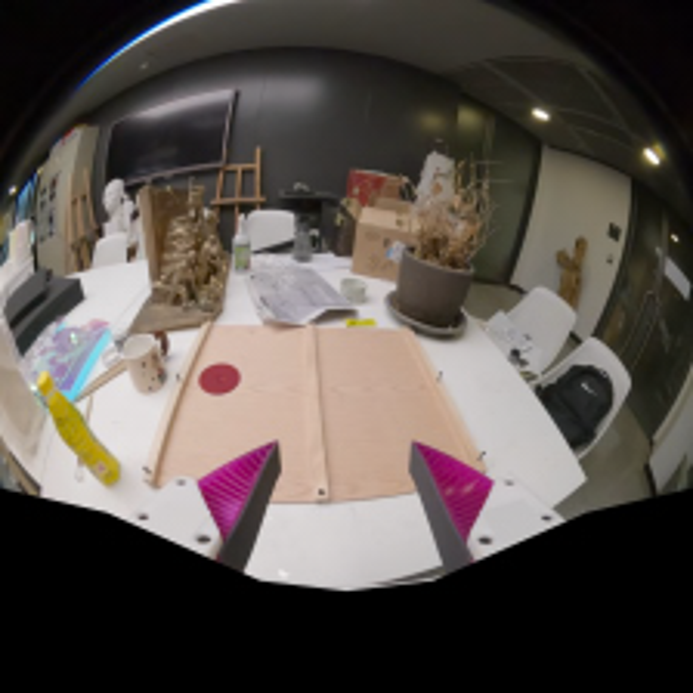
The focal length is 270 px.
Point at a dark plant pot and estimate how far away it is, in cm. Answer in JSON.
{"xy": [434, 292], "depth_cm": 70.2}
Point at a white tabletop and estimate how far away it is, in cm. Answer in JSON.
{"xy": [542, 465], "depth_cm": 41.5}
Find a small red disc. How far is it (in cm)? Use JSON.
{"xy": [221, 378], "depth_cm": 51.6}
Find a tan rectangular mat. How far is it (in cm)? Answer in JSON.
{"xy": [326, 403], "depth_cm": 50.9}
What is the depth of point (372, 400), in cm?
53.1
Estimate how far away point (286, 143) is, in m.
1.923
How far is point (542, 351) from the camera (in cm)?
120.4
